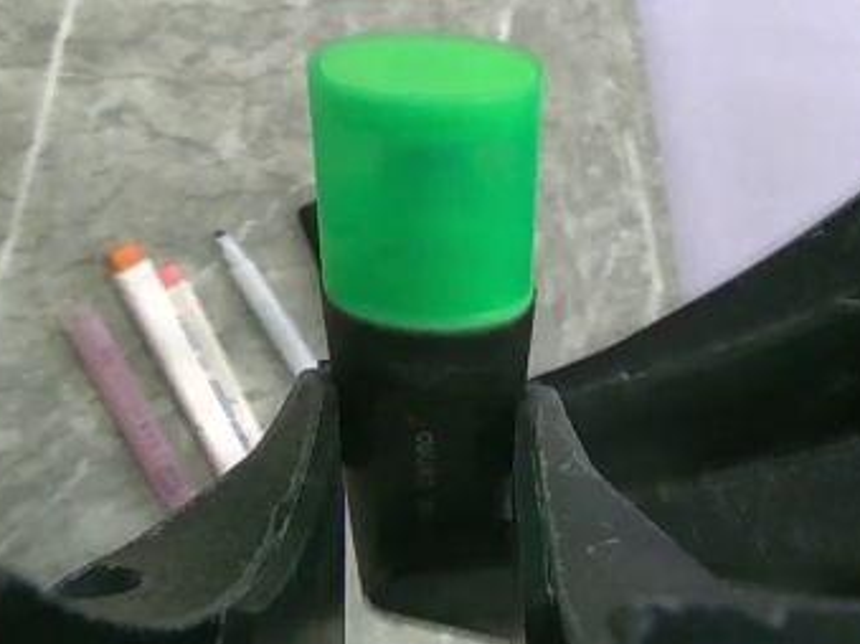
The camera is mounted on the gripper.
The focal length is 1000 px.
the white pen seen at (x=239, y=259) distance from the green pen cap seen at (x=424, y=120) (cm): 25.6
